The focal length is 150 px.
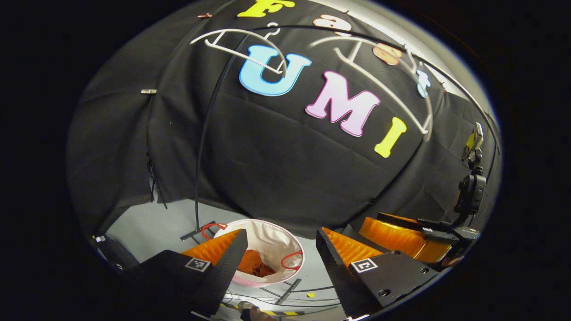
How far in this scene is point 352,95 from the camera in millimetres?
628

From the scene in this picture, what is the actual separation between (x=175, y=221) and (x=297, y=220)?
3.159ft

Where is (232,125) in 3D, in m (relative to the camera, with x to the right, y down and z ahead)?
(-0.272, -0.210, 0.702)

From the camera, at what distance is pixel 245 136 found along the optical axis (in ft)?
2.407

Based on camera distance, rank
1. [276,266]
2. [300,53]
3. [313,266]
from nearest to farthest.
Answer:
[300,53], [276,266], [313,266]

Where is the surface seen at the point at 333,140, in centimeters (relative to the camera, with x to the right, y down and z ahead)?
(25.6, -12.2, 74.7)

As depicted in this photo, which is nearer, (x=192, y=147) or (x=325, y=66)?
(x=325, y=66)

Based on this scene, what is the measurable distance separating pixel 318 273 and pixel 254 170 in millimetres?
1017

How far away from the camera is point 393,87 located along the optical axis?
0.575 meters

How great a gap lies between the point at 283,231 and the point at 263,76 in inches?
33.26

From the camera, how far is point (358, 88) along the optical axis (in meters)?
0.608

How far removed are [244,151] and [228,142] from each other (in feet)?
0.327

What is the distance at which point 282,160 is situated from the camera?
0.799 meters

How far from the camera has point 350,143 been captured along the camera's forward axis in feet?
2.477

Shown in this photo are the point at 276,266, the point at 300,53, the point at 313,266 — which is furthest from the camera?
the point at 313,266

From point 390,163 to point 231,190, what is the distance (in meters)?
1.126

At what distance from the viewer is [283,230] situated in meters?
0.616

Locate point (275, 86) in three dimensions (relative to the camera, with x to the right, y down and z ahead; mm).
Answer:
(-47, -396, 608)

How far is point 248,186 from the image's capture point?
906 millimetres

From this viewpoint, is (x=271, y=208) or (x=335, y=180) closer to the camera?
(x=335, y=180)

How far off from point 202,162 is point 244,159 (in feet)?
0.994

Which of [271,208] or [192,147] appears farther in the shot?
[271,208]
